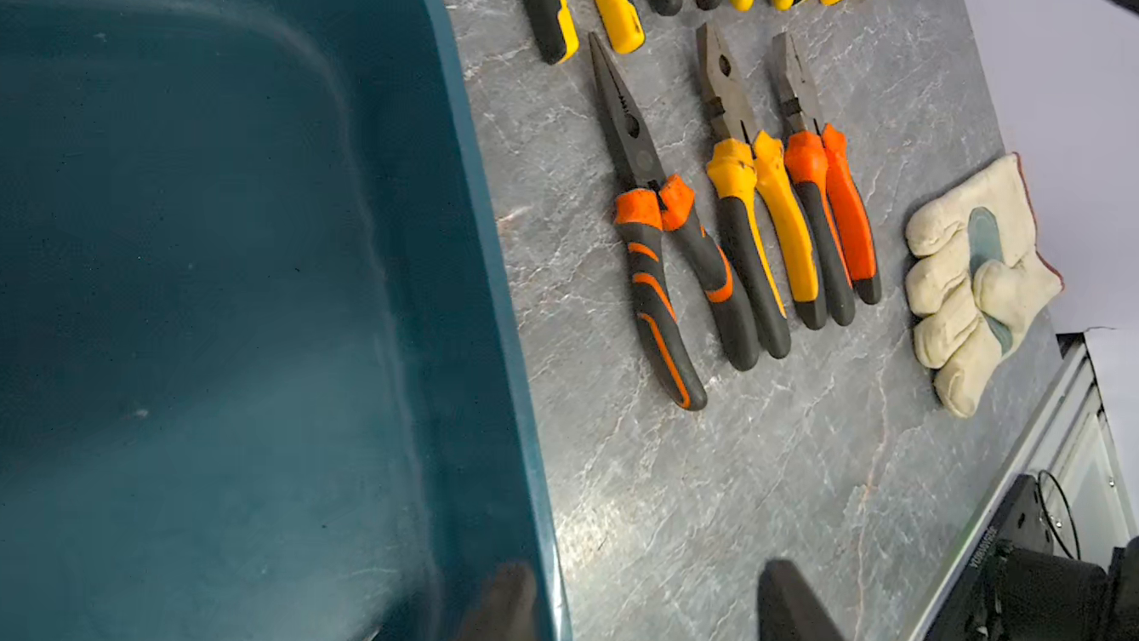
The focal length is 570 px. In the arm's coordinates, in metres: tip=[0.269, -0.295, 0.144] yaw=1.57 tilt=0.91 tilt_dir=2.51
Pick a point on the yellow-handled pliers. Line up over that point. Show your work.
Yellow-handled pliers: at (749, 161)
Going straight down, the gripper lands at: (635, 594)
Gap right in the image ≈ 0.151 m
Gap up in the image ≈ 0.142 m
Image right, in the arm's axes = (cos(yaw), sin(yaw)) = (cos(1.57), sin(1.57)) = (0.001, 1.000)
Image up, in the arm's axes = (-sin(yaw), cos(yaw)) = (-1.000, 0.001)
Move = gap right · image right + gap up · image up = 0.151 · (0.001, 1.000) + 0.142 · (-1.000, 0.001) = (-0.142, 0.151) m
Target = tip + move = (0.269, -0.295) + (-0.142, 0.151) = (0.127, -0.144) m
Distance to move = √((-0.142)² + 0.151²) = 0.207 m
Lined up already (within 0.02 m)? 0.207 ≥ 0.02, so no
